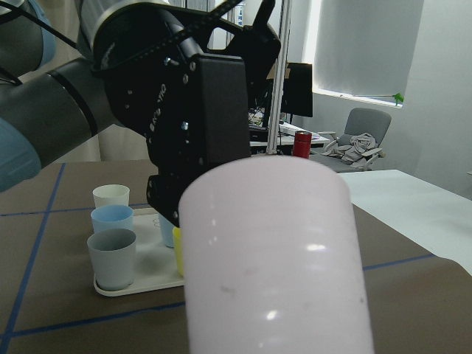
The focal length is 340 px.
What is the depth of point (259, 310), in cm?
11.9
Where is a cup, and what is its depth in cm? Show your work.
Location: (119, 254)
Endpoints: (111, 229), (111, 290)
Span in pixels = 290 − 229 = 61 px
Actual span ≈ 10.0 cm
Distance = focal length × actual span ÷ span in pixels = 340 × 10.0 ÷ 61 = 55.7 cm
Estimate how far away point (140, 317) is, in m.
0.516
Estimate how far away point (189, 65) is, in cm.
21.4
